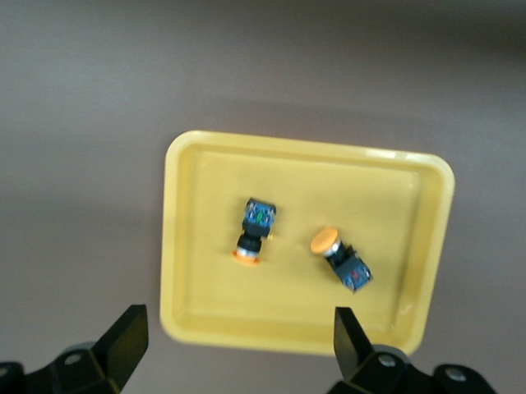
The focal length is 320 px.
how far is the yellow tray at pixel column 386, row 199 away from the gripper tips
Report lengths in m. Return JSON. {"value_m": 0.290}
